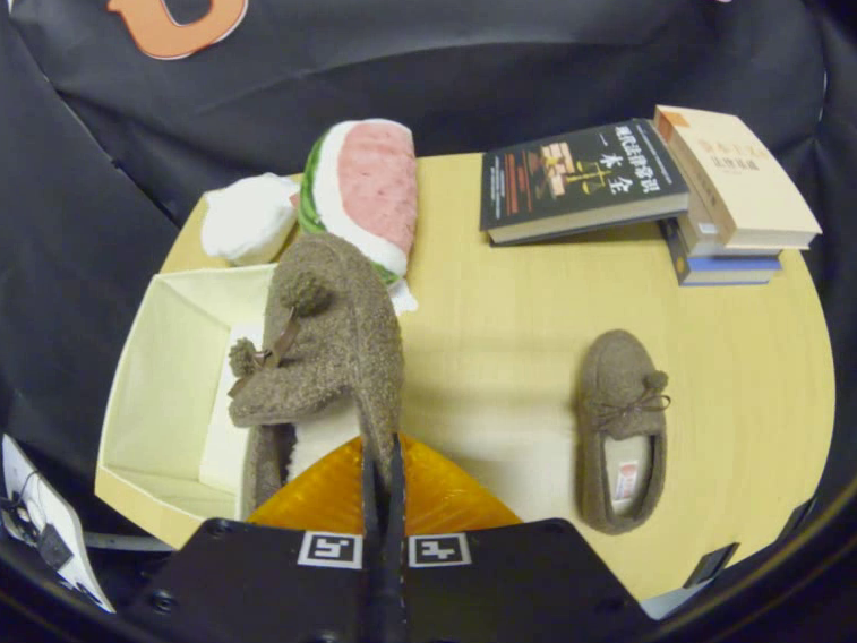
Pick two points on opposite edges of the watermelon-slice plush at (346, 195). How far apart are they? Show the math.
Actual size ≈ 14.4 cm
Endpoints: (302, 188), (415, 206)
Size in the image = √((415 − 302)² + (206 − 188)²) = 114 px
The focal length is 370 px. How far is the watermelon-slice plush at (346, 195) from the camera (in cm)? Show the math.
Depth = focal length × actual size ÷ size in the image = 370 × 14.4 ÷ 114 = 46.7 cm
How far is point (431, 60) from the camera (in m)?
0.54
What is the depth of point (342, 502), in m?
0.09
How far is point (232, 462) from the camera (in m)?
0.38
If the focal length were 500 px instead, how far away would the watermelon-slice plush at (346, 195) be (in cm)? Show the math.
Depth = focal length × actual size ÷ size in the image = 500 × 14.4 ÷ 114 = 63.2 cm
